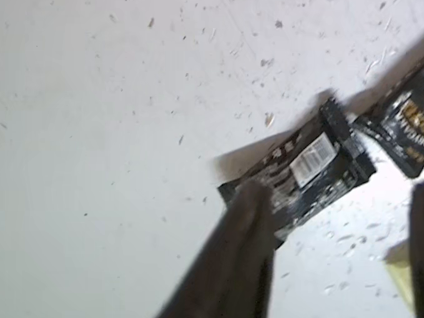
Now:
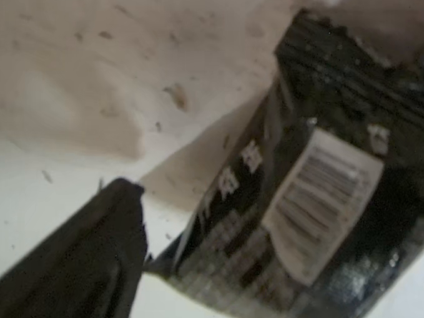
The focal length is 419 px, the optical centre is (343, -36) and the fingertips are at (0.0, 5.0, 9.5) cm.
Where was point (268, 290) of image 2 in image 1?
[284, 188]
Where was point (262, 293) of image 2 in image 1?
[282, 189]
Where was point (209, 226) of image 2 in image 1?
[265, 166]
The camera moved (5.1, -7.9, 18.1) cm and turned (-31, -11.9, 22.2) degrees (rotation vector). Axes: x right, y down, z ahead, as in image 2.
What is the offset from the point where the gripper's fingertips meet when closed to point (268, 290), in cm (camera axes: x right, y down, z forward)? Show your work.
Match in image 1: (284, 188)
Lens distortion: small
Without the rotation = (284, 188) rotated by (31, 11.9, -22.2) degrees = (411, -63)
Shift in y = -63 - 290 = -353 px
Pixels from centre = -63 - (-36) = -27 px
Depth = (focal length * move down - pixels from centre * move ahead) / shift = (419 * (-7.9) - (-27) * 18.1) / (-353) = (-3310.1 - (-488.7)) / (-353) = -2821.4 / (-353) = 8.0 cm
Right of the camera ~ -1.4 cm
Down from the camera ~ 5.8 cm
Offset = (right, down, depth) - fingertips = (-1.4, 5.8, 8.0) - (0.0, 5.0, 9.5) = (-1.4, 0.8, -1.5) cm
Would the fingertips close on that exact spot? yes
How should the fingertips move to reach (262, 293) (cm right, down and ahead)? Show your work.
Match in image 1: (282, 189)
Lens distortion: small
Without the rotation = (282, 189) rotated by (31, 11.9, -22.2) degrees = (410, -62)
Shift in y = -62 - 293 = -355 px
Pixels from centre = -62 - (-36) = -26 px
Depth = (focal length * move down - pixels from centre * move ahead) / shift = (419 * (-7.9) - (-26) * 18.1) / (-355) = (-3310.1 - (-470.6)) / (-355) = -2839.5 / (-355) = 8.0 cm
Right of the camera ~ -1.5 cm
Down from the camera ~ 5.9 cm
Offset = (right, down, depth) - fingertips = (-1.5, 5.9, 8.0) - (0.0, 5.0, 9.5) = (-1.5, 0.9, -1.5) cm
Would the fingertips close on that exact spot? yes
